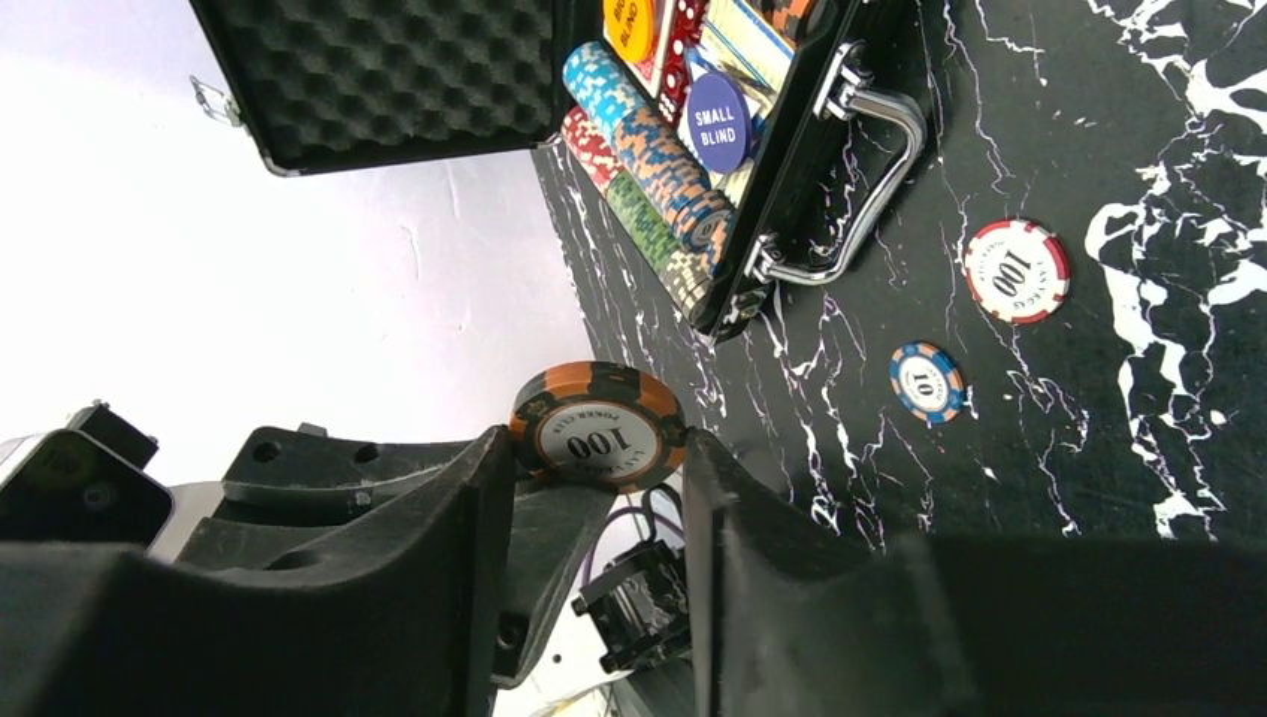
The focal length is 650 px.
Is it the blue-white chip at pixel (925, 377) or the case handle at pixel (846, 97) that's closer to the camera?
The case handle
